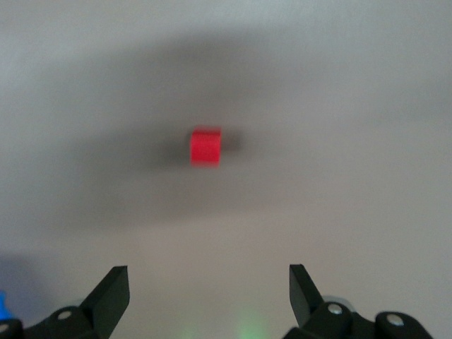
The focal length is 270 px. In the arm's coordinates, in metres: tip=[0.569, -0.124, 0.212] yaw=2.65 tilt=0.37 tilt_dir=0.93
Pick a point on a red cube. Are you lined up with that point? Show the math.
Red cube: at (205, 146)
Going straight down, the gripper lands at: (227, 139)
Gap right in the image ≈ -0.024 m
Gap up in the image ≈ 0.004 m
Image right, in the arm's axes = (cos(yaw), sin(yaw)) = (cos(2.65), sin(2.65)) = (-0.882, 0.472)
Image up, in the arm's axes = (-sin(yaw), cos(yaw)) = (-0.472, -0.882)
Move = gap right × image right + gap up × image up = -0.024 × (-0.882, 0.472) + 0.004 × (-0.472, -0.882) = (0.019, -0.015) m
Goal = tip + move = (0.569, -0.124) + (0.019, -0.015) = (0.588, -0.139) m
Length of the move = √(0.019² + (-0.015)²) = 0.024 m
Lined up (within 0.02 m)? 0.024 ≥ 0.02, so no
